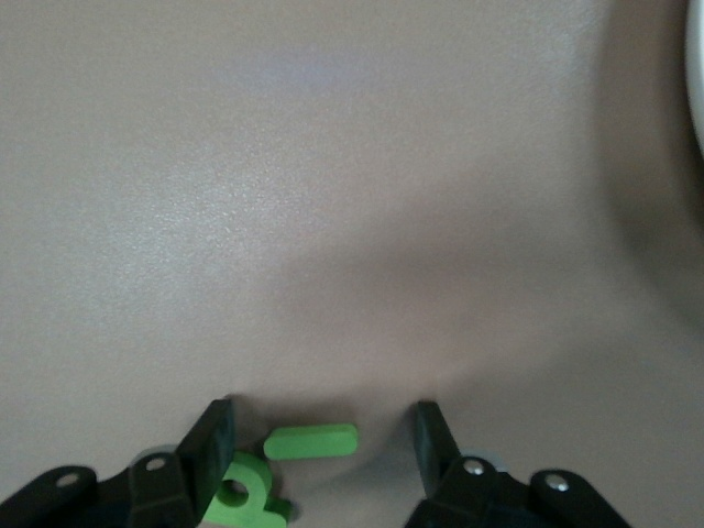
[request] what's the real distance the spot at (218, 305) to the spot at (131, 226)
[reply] 4.3 centimeters.
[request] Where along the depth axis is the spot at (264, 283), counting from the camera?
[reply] 15.1 centimeters.
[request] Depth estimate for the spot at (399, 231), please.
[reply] 14.7 centimeters.
